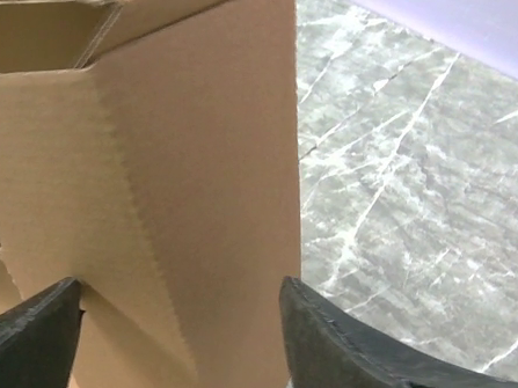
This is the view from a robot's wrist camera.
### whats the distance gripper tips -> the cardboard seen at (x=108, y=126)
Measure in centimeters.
6.2

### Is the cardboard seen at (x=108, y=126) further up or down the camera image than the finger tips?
up

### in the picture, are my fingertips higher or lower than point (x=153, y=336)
higher

